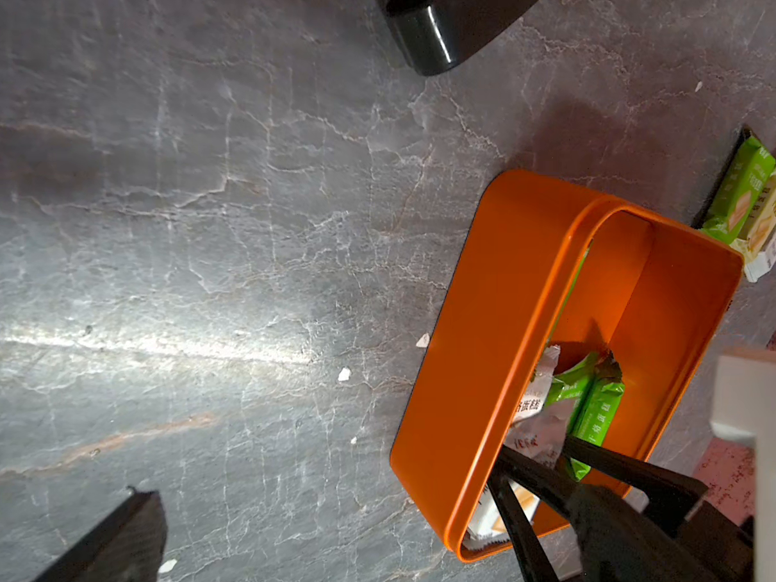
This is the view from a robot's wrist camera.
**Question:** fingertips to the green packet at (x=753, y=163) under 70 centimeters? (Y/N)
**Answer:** Y

